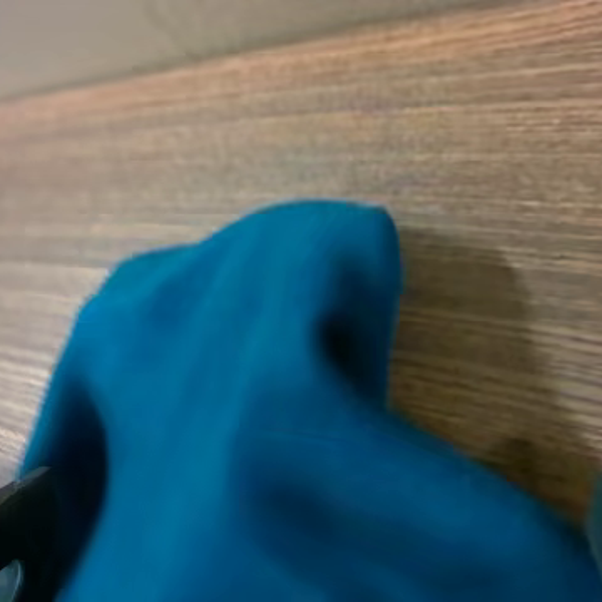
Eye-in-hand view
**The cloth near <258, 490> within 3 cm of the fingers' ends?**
No.

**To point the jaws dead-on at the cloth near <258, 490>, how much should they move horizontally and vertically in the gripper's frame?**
Left 2.1 cm; down 2.8 cm.

